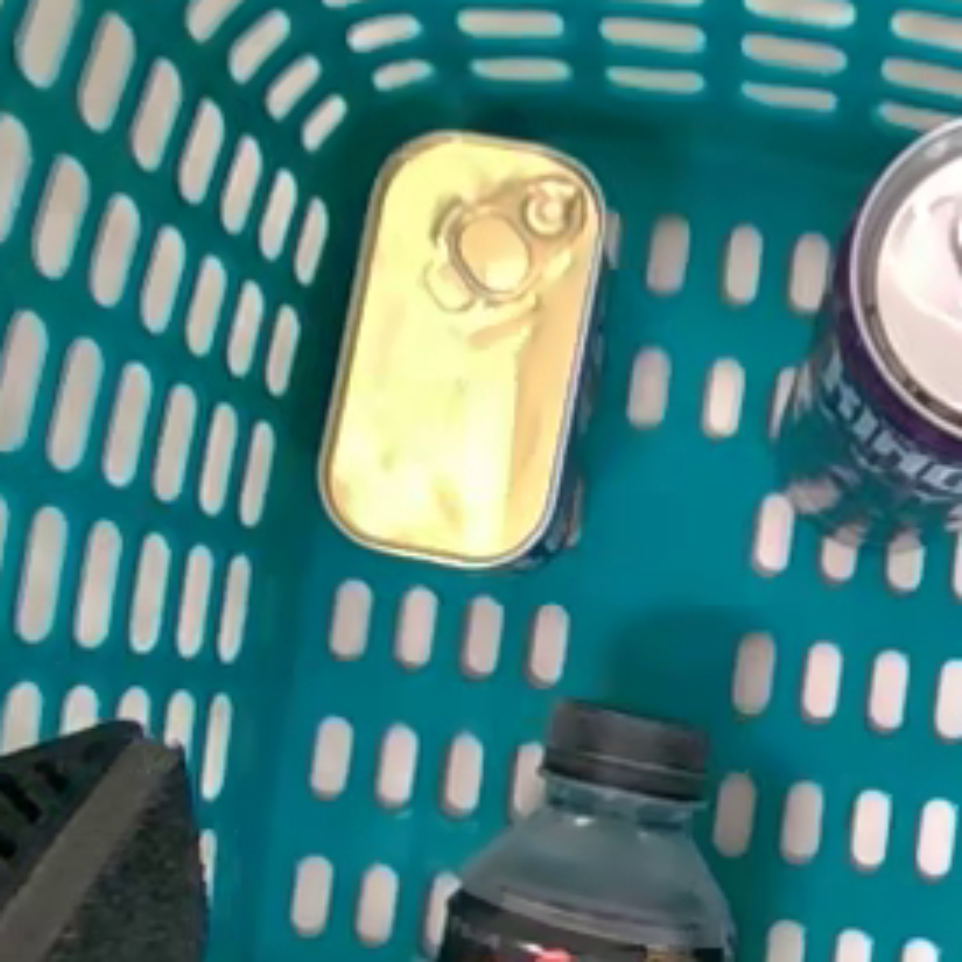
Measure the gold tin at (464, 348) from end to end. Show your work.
Physical span ~ 10.1 cm
Edge pixels: (433, 559), (496, 140)
Span in pixels = sqrt((496 - 433)**2 + (559 - 140)**2) = 424 px
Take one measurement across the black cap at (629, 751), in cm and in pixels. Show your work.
Physical span ~ 3.6 cm
Edge pixels: (551, 734), (704, 768)
Span in pixels = sqrt((704 - 551)**2 + (768 - 734)**2) = 157 px
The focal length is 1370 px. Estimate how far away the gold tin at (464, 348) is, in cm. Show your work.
Distance = focal length * physical span / span in pixels = 1370 * 10.1 / 424 = 32.6 cm
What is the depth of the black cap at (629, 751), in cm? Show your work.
Distance = focal length * physical span / span in pixels = 1370 * 3.6 / 157 = 31.4 cm
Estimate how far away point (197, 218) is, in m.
0.300
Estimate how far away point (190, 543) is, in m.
0.315
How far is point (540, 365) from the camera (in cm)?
32.1
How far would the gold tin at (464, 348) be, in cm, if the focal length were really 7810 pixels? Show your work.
Distance = focal length * physical span / span in pixels = 7810 * 10.1 / 424 = 186.0 cm
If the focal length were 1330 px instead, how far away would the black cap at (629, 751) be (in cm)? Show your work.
Distance = focal length * physical span / span in pixels = 1330 * 3.6 / 157 = 30.5 cm
